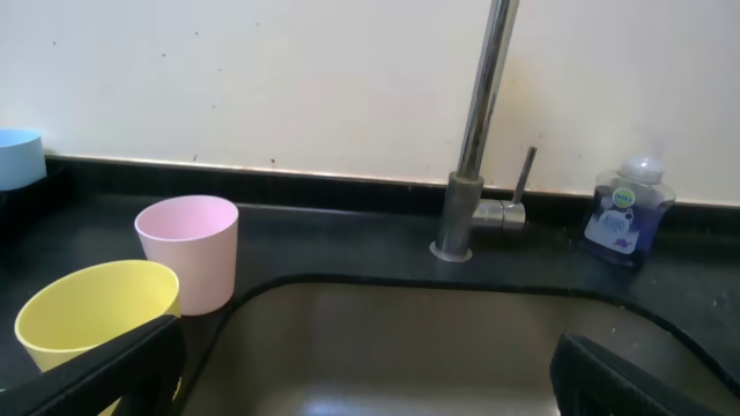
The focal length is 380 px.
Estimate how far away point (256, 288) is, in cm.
36.2
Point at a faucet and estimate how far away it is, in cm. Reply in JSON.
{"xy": [468, 212], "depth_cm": 39.8}
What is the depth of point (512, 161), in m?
0.499
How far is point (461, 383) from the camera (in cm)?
44.0
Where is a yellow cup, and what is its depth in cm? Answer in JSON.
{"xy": [113, 295], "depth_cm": 25.2}
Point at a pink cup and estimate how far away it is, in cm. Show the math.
Location: (189, 224)
Endpoints: (186, 197), (186, 314)
Apparent size = 314 - 197 = 117 px
Actual size ≈ 10.2 cm
Distance from the camera = focal length * actual size / apparent size = 380 * 10.2 / 117 = 33.1 cm
